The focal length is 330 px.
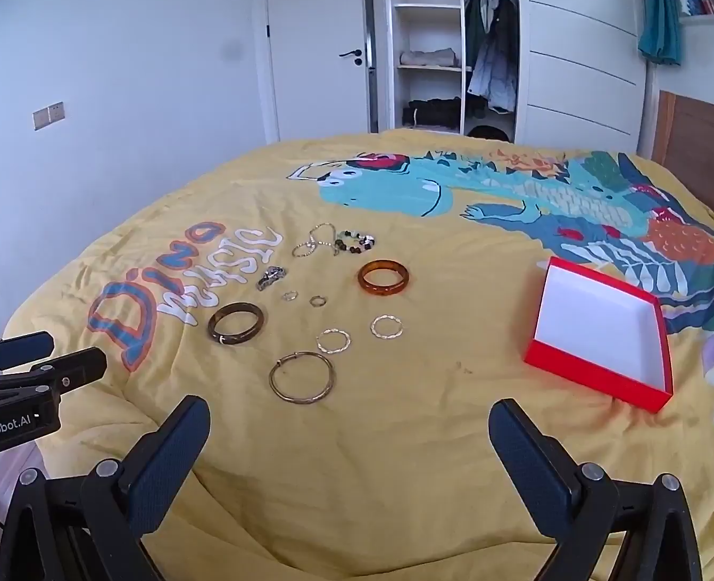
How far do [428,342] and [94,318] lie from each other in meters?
0.520

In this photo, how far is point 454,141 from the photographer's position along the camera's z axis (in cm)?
117.6

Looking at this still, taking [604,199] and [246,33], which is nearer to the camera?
[604,199]

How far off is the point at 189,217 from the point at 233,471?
0.656 meters

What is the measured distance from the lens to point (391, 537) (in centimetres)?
20.5

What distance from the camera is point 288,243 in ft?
1.913

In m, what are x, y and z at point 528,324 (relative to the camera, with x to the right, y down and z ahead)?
(0.226, 0.043, 0.389)

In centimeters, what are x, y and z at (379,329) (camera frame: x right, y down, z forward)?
(2.7, 4.7, 39.8)

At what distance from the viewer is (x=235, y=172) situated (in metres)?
1.026

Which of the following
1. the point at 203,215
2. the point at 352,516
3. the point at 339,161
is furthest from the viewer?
the point at 339,161

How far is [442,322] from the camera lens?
1.315ft

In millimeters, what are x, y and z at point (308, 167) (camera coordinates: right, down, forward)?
(-148, -385, 969)

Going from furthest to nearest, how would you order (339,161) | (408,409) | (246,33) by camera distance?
(246,33) > (339,161) > (408,409)

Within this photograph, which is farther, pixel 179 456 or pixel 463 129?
pixel 463 129

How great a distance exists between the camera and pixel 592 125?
1.220 metres

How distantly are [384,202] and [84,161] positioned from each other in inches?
58.98

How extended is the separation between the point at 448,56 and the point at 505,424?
77.19 inches

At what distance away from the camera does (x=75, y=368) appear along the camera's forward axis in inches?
4.82

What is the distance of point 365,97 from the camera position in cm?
190.9

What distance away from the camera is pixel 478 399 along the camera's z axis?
30.8cm

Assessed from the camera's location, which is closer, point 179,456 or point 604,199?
point 179,456

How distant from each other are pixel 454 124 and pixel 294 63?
1.296 m

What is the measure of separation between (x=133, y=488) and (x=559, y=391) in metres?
0.379
